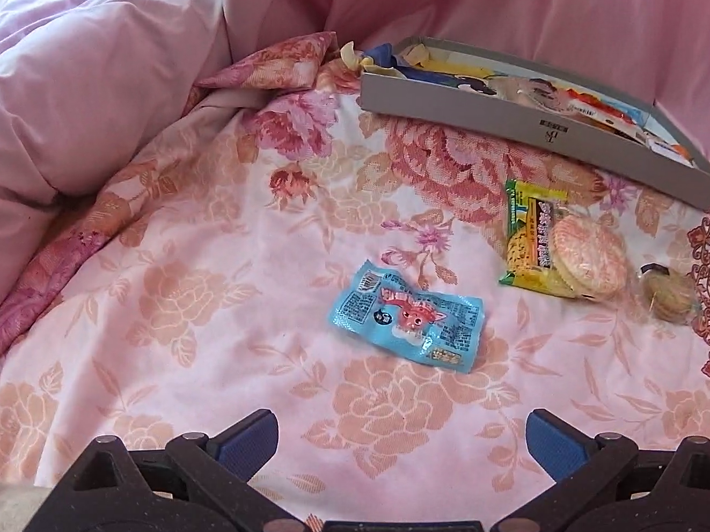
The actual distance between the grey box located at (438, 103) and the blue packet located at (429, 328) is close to 192 millimeters.
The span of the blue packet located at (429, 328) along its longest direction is 89 millimeters.
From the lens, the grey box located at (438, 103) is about 299 millimeters away.
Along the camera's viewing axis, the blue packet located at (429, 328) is 242 millimeters out.
